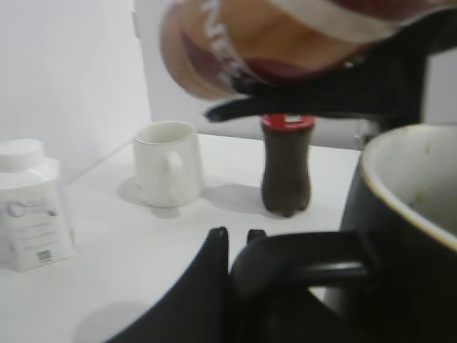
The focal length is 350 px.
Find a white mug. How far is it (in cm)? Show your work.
Position in the image: (167, 165)
Opposite edges: (135, 167), (200, 161)
Size in pixels = √((200 − 135)² + (167 − 161)²) = 65 px
Real size ≈ 8.4 cm
Distance = focal length × real size / size in pixels = 350 × 8.4 / 65 = 45.2 cm
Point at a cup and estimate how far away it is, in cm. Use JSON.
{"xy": [406, 229], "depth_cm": 6.5}
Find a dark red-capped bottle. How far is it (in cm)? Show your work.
Position in the image: (286, 168)
Opposite edges: (264, 165), (308, 167)
Size in pixels = √((308 − 264)² + (167 − 165)²) = 44 px
Real size ≈ 5.3 cm
Distance = focal length × real size / size in pixels = 350 × 5.3 / 44 = 42.2 cm
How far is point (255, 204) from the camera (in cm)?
45.4
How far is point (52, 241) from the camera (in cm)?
35.8
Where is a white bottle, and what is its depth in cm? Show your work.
Position in the image: (28, 208)
Opposite edges: (36, 139), (36, 267)
Size in pixels = 267 − 139 = 128 px
Real size ≈ 13.0 cm
Distance = focal length × real size / size in pixels = 350 × 13.0 / 128 = 35.5 cm
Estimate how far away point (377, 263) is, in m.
0.070
